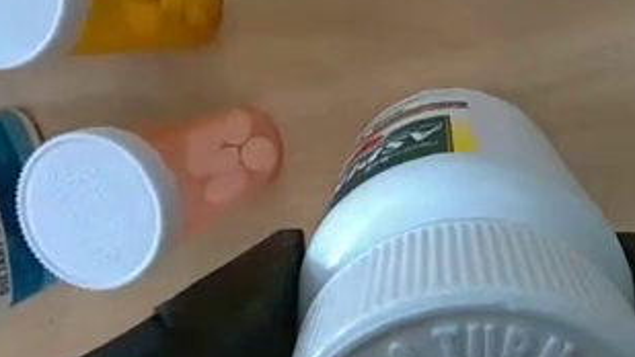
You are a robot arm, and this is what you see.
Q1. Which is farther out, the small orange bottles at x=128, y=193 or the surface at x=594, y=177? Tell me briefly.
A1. The surface at x=594, y=177, it's more distant.

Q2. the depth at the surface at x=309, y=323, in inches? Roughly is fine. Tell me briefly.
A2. That's 3 inches.

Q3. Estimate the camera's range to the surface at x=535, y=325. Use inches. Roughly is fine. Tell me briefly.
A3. Roughly 2 inches from the viewpoint.

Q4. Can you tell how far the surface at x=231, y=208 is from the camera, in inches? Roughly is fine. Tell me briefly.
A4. Somewhere near 6 inches.

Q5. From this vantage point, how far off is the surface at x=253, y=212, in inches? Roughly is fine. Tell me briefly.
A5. It's 7 inches away.

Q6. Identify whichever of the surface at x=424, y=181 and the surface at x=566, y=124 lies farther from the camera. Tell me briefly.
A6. The surface at x=566, y=124 lies farther out.

